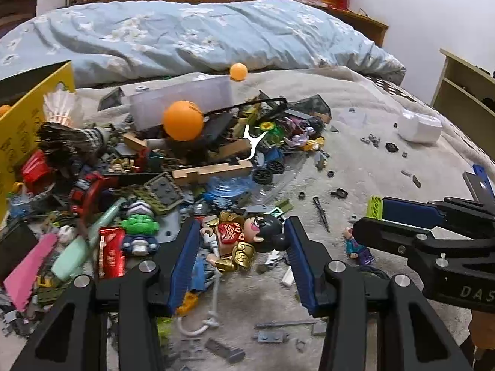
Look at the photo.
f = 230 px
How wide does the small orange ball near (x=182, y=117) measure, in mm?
38 mm
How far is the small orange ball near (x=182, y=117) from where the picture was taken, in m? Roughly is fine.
0.20 m
